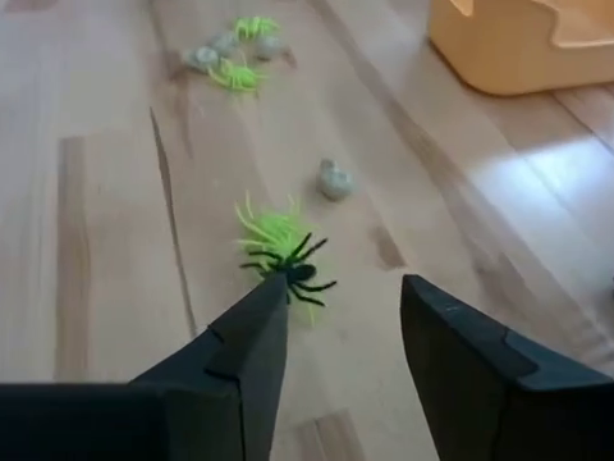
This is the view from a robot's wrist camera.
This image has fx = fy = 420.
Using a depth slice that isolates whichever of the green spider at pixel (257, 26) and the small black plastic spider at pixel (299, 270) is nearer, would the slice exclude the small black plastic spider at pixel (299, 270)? no
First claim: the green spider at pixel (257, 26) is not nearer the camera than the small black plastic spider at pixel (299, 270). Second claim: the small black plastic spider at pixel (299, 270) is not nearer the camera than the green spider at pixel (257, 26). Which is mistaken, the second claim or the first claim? the second claim
